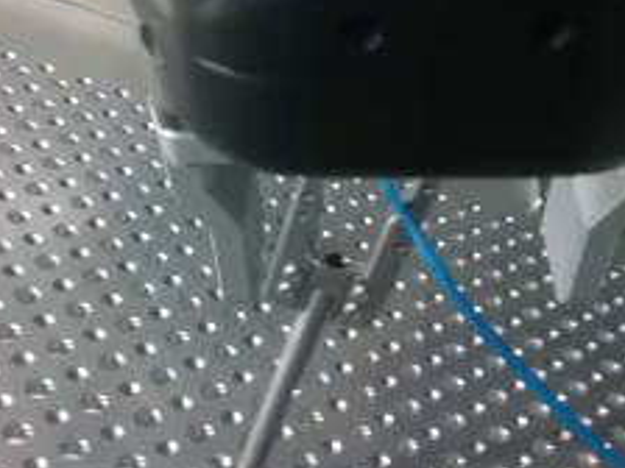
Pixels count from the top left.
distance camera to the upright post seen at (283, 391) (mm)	258
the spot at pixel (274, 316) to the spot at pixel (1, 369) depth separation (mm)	53
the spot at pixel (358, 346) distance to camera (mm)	368
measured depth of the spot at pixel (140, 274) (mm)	365
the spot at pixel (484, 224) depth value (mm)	458
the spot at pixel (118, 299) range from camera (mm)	354
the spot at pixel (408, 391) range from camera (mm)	358
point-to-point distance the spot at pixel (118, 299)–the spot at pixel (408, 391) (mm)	127
